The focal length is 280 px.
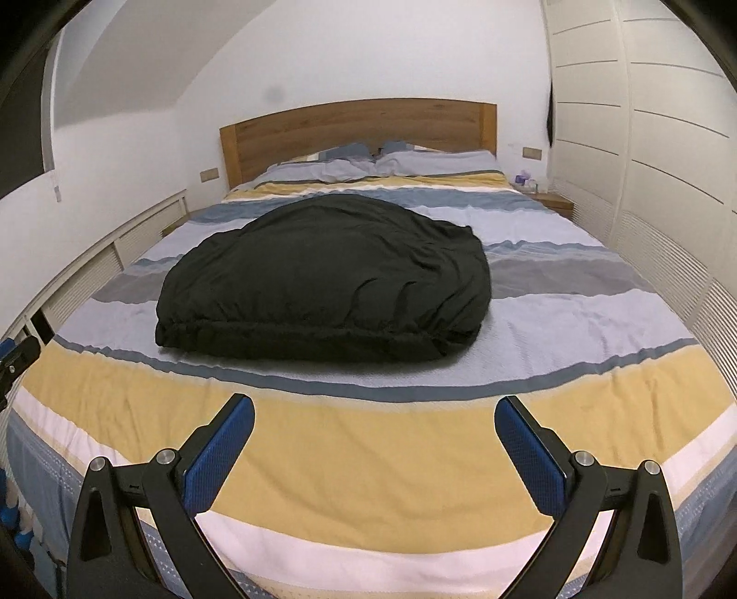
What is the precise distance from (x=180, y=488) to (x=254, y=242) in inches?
16.27

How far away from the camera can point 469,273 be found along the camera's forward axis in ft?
1.329

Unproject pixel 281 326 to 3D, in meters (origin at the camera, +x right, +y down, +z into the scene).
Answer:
(-0.120, 0.017, 0.355)

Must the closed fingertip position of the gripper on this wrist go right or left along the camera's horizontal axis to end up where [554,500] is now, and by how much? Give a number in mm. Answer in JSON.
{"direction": "right", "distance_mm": 53}

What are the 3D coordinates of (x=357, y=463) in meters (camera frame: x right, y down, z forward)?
(-0.017, 0.154, 0.263)

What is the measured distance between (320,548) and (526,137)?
88.66 inches

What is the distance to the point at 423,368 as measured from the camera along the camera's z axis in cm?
36.3

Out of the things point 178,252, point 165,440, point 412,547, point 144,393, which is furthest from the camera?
point 178,252

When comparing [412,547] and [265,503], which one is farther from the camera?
[265,503]

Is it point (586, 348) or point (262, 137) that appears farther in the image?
point (262, 137)

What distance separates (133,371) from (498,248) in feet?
2.743

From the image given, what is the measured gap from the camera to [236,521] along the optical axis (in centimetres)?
20.3

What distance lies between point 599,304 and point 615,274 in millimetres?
210

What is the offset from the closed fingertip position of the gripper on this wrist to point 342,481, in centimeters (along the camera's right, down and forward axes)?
(-3.3, 13.1, 11.8)

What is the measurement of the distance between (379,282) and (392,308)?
3.9 cm

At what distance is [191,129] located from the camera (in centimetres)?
143.1

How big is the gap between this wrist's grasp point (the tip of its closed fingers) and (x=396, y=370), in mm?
239

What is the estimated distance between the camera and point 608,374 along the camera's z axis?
0.313 metres

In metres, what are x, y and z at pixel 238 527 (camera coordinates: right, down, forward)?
(-0.134, 0.212, 0.197)

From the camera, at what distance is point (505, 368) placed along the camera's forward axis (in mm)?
348

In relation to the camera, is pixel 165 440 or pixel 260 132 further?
pixel 260 132

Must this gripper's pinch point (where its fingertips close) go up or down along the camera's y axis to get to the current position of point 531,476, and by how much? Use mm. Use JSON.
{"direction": "down", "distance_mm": 19}

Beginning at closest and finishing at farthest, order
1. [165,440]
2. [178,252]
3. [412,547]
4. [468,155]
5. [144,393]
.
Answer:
[412,547] → [165,440] → [144,393] → [178,252] → [468,155]

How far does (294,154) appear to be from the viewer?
160.0 cm

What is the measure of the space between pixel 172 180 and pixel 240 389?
6.879ft

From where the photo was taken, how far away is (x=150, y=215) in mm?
1397

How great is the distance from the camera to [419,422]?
0.299 m
